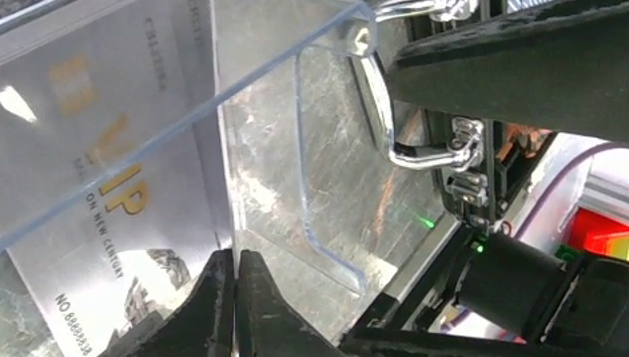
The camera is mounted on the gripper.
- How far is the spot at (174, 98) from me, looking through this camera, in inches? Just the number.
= 5.3
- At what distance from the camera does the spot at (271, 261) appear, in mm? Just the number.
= 243
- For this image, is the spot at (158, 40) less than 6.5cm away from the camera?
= no
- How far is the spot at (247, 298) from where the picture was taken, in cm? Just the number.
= 10.6
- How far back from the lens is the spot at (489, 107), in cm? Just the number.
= 12.3
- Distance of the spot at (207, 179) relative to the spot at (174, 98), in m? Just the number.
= 0.034
